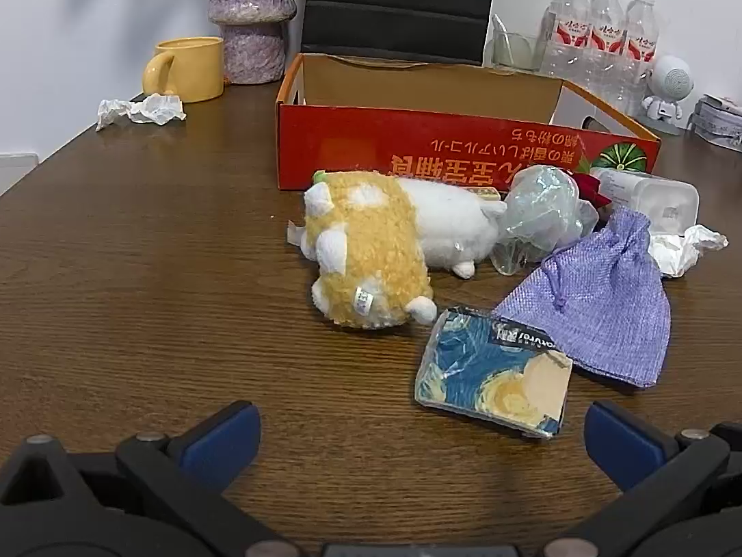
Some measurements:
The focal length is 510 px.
Question: If a hook dragged the purple drawstring pouch horizontally until it lined up with the picture's centre, would it move right or left?
Answer: left

Question: Suppose a radar at the camera lens pinged once. Would the echo off the yellow mug arrive after the echo off the yellow-and-white plush toy?
Answer: yes

Question: If the yellow-and-white plush toy had been mistakenly moved to exactly where the yellow mug is, which way would it need to go back in the image, right or left?
Answer: right

Question: Does the yellow mug fail to be nearer the camera than the yellow-and-white plush toy?
Answer: yes

Question: Dragging the mouse pointer from the purple drawstring pouch to the yellow-and-white plush toy in this image, which way would it move, left or right?
Answer: left

Question: Coming at the yellow mug from the side opposite the blue painted tissue pack: is that the left or right in the camera image?
Answer: left

